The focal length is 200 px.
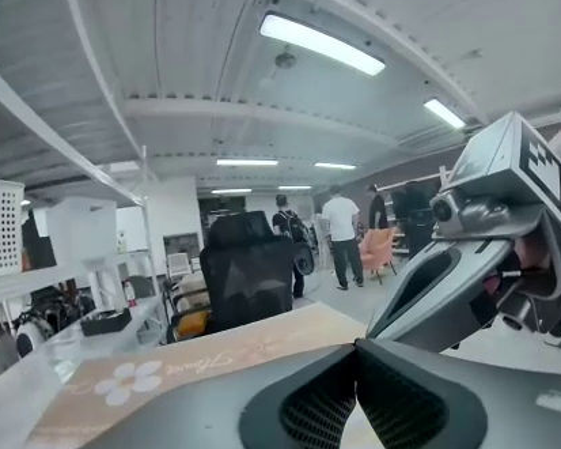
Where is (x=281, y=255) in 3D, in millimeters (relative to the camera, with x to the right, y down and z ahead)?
(4, 155, 1054)

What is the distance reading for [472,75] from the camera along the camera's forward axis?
1535 mm

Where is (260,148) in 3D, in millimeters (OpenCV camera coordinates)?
(-483, -1635, 4463)

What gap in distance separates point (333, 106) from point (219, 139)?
219.7 cm

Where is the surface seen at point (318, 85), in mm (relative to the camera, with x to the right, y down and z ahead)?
(403, -1819, 2367)

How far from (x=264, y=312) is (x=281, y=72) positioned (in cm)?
249.9

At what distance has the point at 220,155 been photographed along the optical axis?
4657 millimetres

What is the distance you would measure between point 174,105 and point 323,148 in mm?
3126

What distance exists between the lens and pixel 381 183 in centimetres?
444.6

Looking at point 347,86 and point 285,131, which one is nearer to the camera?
point 347,86

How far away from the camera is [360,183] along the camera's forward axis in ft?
15.75

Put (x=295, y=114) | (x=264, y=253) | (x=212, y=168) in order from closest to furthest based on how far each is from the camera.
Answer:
(x=264, y=253) < (x=295, y=114) < (x=212, y=168)

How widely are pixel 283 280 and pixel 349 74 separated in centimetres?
250.6

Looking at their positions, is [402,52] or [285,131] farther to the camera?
[285,131]

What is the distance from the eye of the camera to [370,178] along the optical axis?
4.75 meters

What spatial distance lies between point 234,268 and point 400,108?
336.1 cm

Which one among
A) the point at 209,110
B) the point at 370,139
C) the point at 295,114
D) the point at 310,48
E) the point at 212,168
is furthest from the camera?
the point at 212,168

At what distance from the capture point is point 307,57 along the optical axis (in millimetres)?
1891

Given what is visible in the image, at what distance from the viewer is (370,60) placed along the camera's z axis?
143.6 cm

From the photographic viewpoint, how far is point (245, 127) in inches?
129.81

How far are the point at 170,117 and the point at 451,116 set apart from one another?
4130 millimetres

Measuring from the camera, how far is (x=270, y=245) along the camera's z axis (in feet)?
3.58
